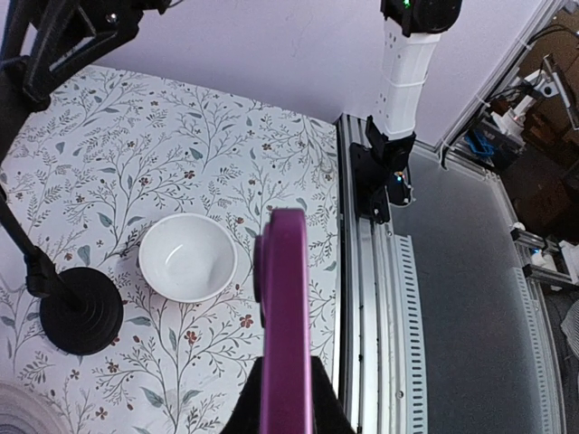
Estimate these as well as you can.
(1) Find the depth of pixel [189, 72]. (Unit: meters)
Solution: 0.658 m
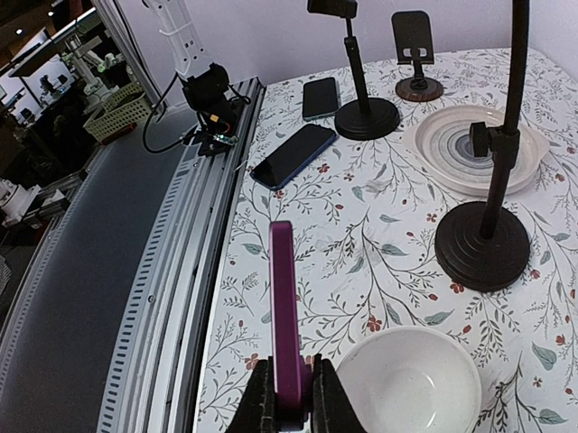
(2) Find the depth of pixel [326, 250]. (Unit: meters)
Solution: 0.360 m
